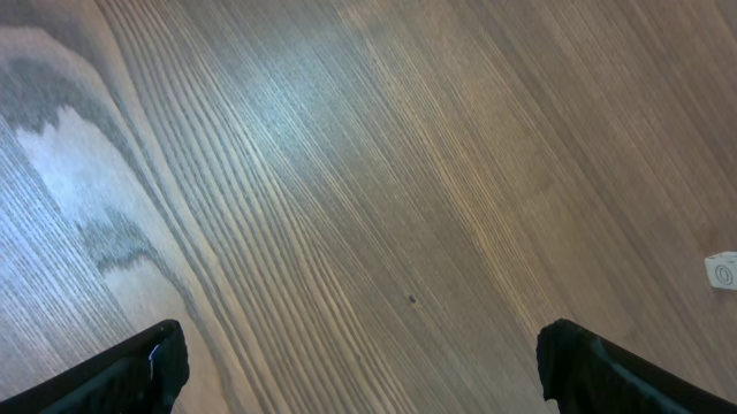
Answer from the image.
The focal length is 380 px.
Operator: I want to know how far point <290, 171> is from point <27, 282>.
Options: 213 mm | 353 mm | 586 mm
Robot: 213 mm
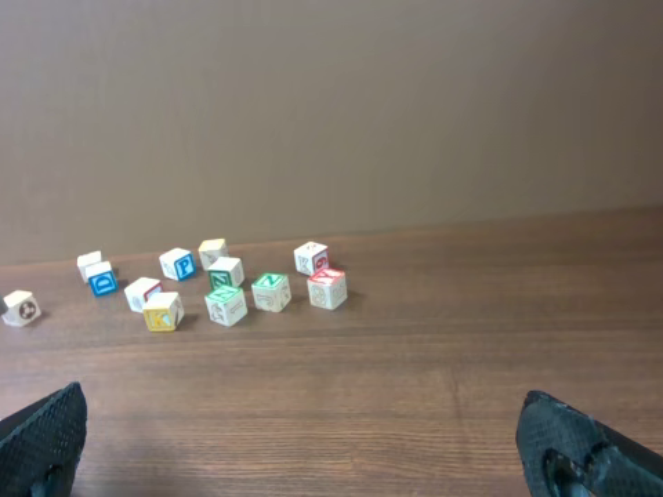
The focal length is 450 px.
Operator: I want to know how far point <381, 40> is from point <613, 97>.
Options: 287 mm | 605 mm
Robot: 287 mm
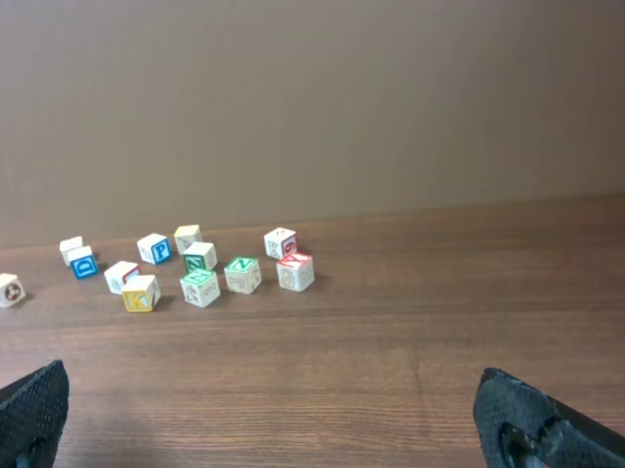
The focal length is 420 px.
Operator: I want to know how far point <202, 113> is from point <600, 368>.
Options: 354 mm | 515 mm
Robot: 515 mm
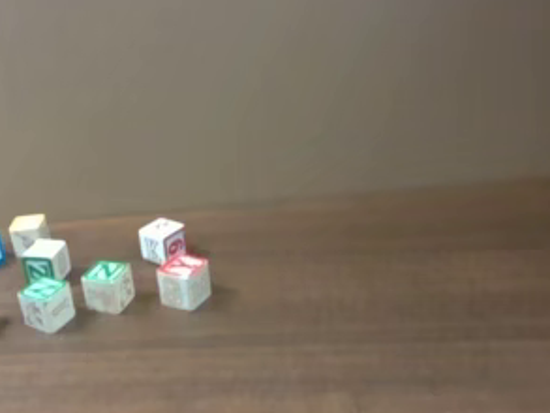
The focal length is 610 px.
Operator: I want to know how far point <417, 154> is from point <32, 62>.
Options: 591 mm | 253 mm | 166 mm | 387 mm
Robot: 387 mm
